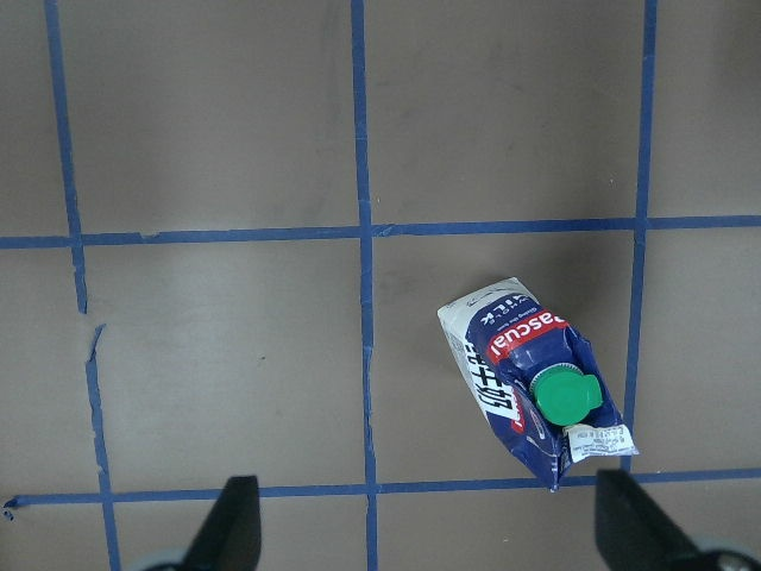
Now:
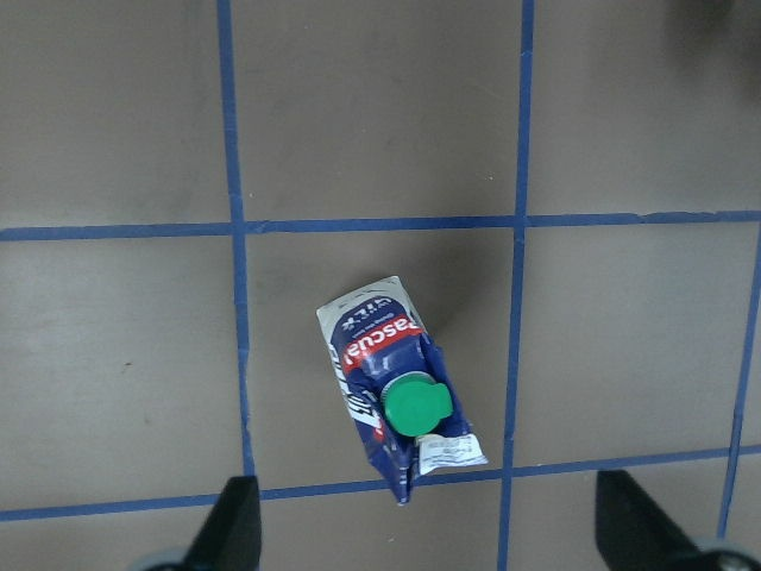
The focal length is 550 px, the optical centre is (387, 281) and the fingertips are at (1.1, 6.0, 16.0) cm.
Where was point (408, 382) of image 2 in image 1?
[557, 373]
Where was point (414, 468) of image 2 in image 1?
[564, 456]
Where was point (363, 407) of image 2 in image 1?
[499, 400]
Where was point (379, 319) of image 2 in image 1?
[522, 313]
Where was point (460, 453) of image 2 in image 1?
[612, 443]
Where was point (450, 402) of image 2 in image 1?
[600, 393]
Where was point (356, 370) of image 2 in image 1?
[505, 360]
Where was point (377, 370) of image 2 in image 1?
[524, 361]
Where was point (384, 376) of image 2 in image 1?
[532, 367]
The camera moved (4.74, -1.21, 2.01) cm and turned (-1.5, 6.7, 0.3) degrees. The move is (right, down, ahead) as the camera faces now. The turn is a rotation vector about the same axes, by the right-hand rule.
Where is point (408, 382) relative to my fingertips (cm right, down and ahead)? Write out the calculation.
In image 1: (557, 373)
Lens distortion: small
Corrected for the turn = (557, 373) rotated by (1.5, -6.7, -0.3) degrees = (489, 355)
Parallax in x = 489 − 408 = 81 px
Pixels from centre = 489 − 387 = 102 px
Depth = (focal length × move right − pixels from centre × move ahead) / parallax = (550 × 4.74 − 102 × 2.01) / 81 = (2607 − 205.02) / 81 = 2401.98 / 81 = 29.7 cm
Right of the camera = (x − centre x) × depth / focal length = (408 − 387) × 29.7 / 550 = 1.1 cm
Down from the camera = (y − centre y) × depth / focal length = (382 − 281) × 29.7 / 550 = 5.5 cm
Offset = (right, down, depth) − fingertips = (1.1, 5.5, 29.7) − (1.1, 6.0, 16.0) = (0.0, -0.5, 13.7) cm
Would the fingertips close on that exact spot? no
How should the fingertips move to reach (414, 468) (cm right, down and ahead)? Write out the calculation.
In image 1: (564, 456)
Lens distortion: small
Corrected for the turn = (564, 456) rotated by (1.5, -6.7, -0.3) degrees = (495, 435)
Parallax in x = 495 − 414 = 81 px
Pixels from centre = 495 − 387 = 108 px
Depth = (focal length × move right − pixels from centre × move ahead) / parallax = (550 × 4.74 − 108 × 2.01) / 81 = (2607 − 217.08) / 81 = 2389.92 / 81 = 29.5 cm
Right of the camera = (x − centre x) × depth / focal length = (414 − 387) × 29.5 / 550 = 1.4 cm
Down from the camera = (y − centre y) × depth / focal length = (468 − 281) × 29.5 / 550 = 10.0 cm
Offset = (right, down, depth) − fingertips = (1.4, 10.0, 29.5) − (1.1, 6.0, 16.0) = (0.3, 4.0, 13.5) cm
Would the fingertips close on that exact spot? no
